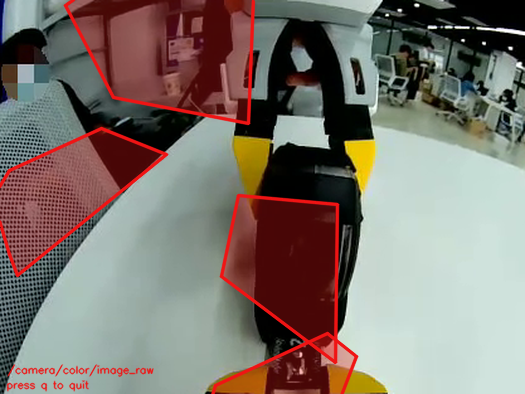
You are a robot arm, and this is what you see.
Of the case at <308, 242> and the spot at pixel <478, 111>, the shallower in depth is the case at <308, 242>.
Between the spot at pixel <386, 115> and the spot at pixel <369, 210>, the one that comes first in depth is the spot at pixel <369, 210>.
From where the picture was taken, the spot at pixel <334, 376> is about 83 millimetres away.
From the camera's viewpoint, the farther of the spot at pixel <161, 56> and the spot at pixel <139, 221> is the spot at pixel <161, 56>.
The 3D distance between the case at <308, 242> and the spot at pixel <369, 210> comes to 144 millimetres.
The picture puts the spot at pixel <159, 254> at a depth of 184 millimetres.
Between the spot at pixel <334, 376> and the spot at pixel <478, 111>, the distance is 4712 millimetres.
